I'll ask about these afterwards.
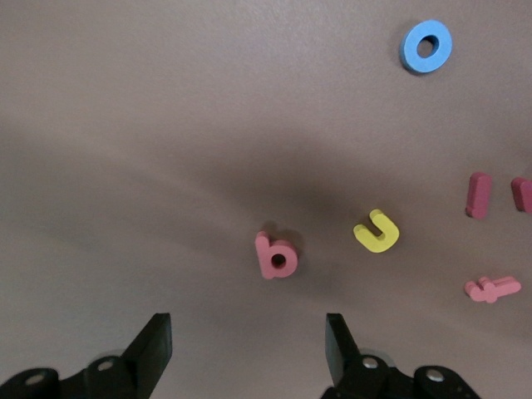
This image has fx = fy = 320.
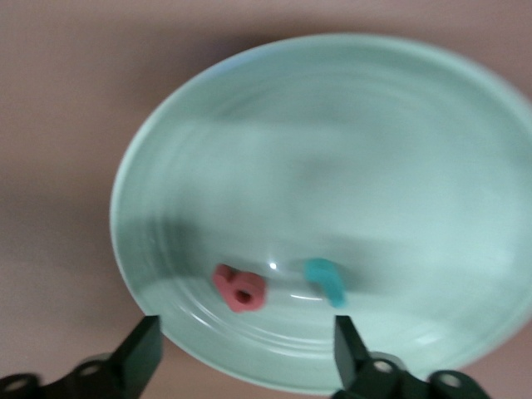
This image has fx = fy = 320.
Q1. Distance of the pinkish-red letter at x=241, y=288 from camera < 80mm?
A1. Nope

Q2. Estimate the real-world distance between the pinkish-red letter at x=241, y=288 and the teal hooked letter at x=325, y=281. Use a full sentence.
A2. A straight line from the pinkish-red letter at x=241, y=288 to the teal hooked letter at x=325, y=281 would be 46mm long.

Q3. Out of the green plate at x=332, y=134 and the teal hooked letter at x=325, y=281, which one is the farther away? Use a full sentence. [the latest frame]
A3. Of the two, the green plate at x=332, y=134 and the teal hooked letter at x=325, y=281, the farther is the teal hooked letter.

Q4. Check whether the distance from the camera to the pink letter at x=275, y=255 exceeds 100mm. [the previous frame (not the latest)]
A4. Yep

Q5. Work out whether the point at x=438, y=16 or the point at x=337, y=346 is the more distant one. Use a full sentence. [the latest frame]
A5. Between the point at x=438, y=16 and the point at x=337, y=346, the more distant from the lens is the point at x=337, y=346.

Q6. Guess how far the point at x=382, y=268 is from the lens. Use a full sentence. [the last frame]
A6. Relative to the camera, the point at x=382, y=268 sits at a depth of 169mm.

